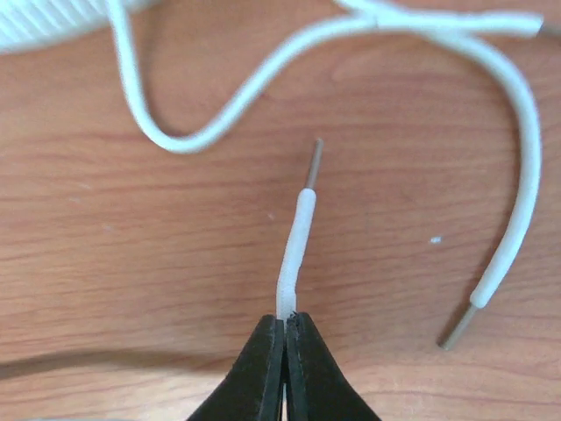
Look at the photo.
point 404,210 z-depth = 12 centimeters
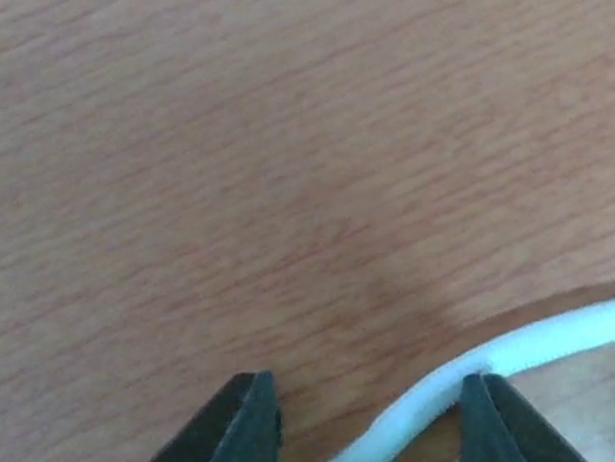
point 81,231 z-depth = 10 centimeters
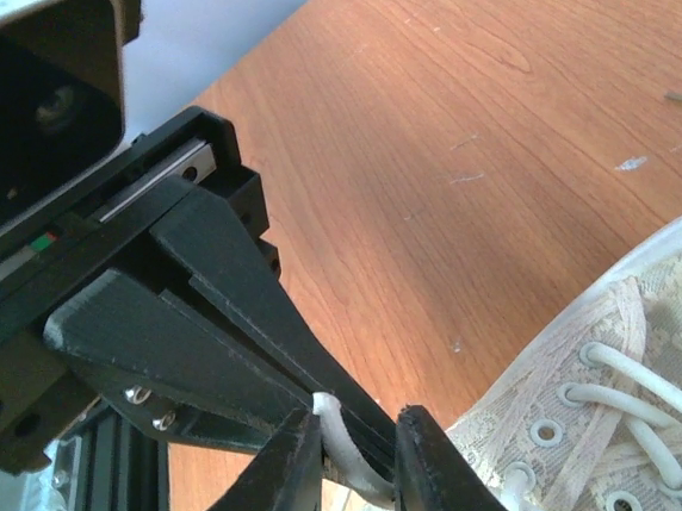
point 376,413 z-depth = 10 centimeters
